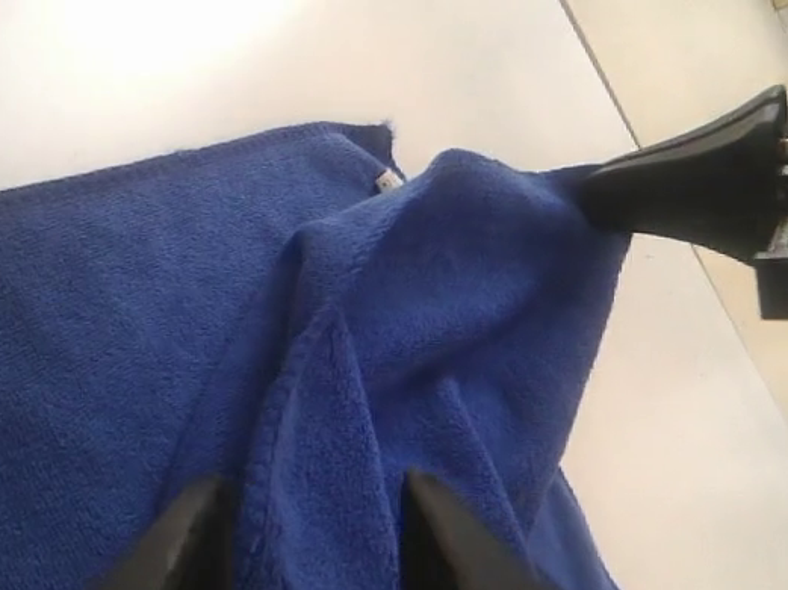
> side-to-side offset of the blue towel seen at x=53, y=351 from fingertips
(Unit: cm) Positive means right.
-6.1
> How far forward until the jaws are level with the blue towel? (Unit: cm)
6.2
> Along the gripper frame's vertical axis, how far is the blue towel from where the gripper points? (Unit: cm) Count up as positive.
0.5
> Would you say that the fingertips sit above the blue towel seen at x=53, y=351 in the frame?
no
